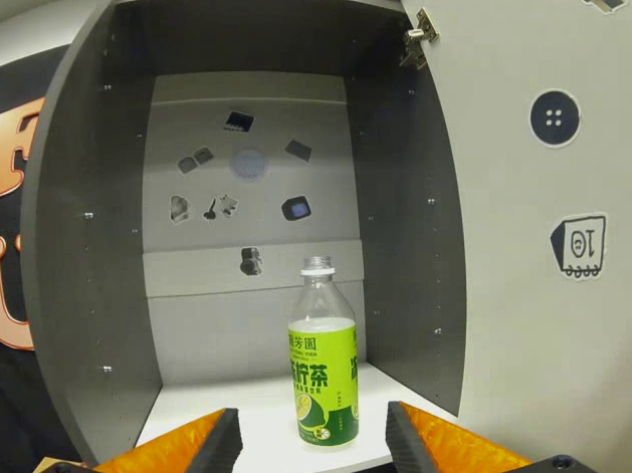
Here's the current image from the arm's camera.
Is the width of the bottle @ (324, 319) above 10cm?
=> No
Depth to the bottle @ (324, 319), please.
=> Its depth is about 26.1cm.
